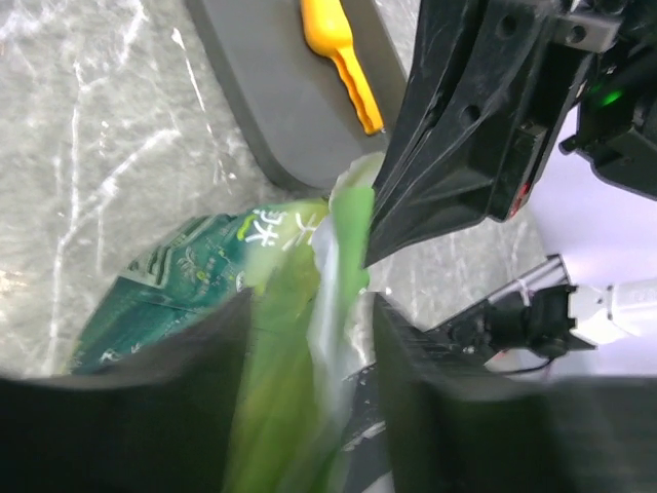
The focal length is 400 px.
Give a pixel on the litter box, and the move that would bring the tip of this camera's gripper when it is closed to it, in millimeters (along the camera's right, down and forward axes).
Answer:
(278, 102), offset (-53, -197, 342)

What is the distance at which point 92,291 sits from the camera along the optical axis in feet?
1.11

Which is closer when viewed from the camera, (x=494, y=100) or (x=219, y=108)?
(x=494, y=100)

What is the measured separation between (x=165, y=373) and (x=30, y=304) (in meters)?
0.32

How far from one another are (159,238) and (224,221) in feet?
0.36

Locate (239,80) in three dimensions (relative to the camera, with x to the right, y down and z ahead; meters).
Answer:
(-0.088, -0.169, 0.400)

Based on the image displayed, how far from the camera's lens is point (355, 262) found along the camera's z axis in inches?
6.72

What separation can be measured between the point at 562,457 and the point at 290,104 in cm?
51.1

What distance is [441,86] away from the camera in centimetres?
17.0

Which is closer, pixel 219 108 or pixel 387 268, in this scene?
pixel 219 108

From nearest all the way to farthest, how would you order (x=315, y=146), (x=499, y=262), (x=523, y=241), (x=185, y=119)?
(x=185, y=119), (x=315, y=146), (x=499, y=262), (x=523, y=241)

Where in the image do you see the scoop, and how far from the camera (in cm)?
(339, 51), 51.9 cm

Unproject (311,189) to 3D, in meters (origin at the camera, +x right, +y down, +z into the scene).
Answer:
(-0.018, -0.071, 0.477)

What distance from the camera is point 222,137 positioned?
1.438ft

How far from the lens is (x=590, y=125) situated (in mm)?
235

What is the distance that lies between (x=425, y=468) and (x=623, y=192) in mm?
816

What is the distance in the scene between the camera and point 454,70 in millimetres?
168

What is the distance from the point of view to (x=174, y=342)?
9.4 centimetres

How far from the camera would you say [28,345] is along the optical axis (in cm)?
30.7
